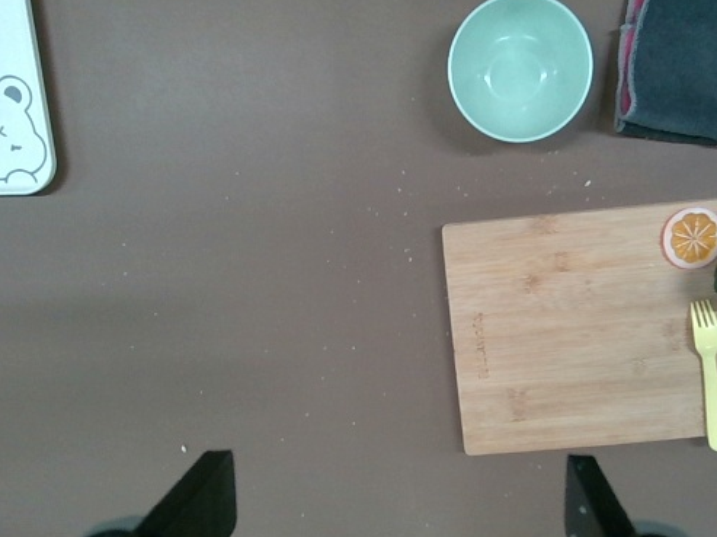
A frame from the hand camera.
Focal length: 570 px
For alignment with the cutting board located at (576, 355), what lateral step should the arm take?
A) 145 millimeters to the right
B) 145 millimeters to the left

A

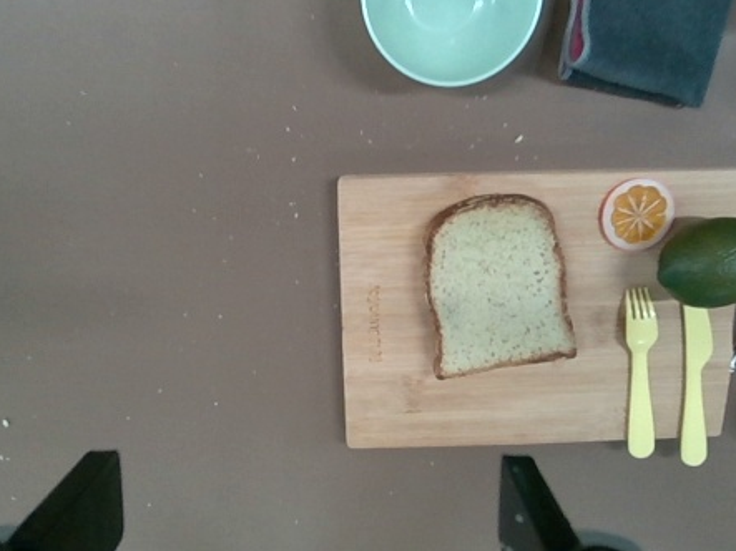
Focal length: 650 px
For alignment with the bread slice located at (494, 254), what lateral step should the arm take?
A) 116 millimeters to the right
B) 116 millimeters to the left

A

